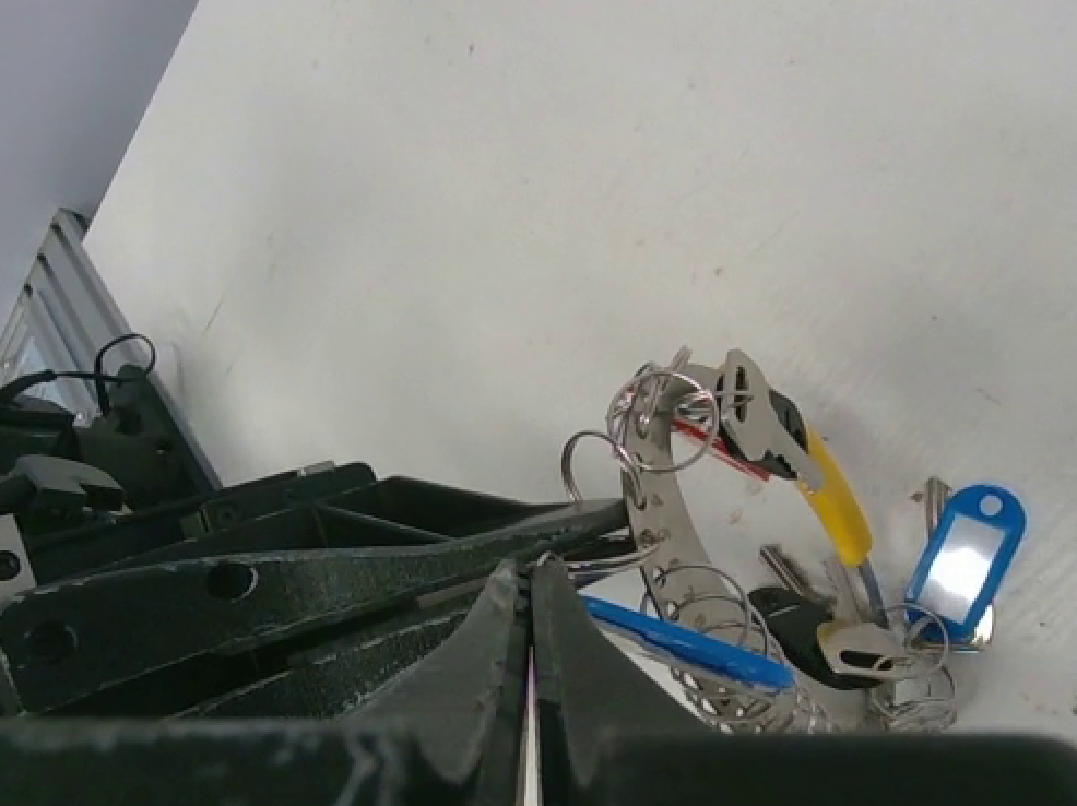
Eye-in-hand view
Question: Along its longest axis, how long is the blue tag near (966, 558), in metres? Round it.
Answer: 0.04

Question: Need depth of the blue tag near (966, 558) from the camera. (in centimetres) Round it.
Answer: 24

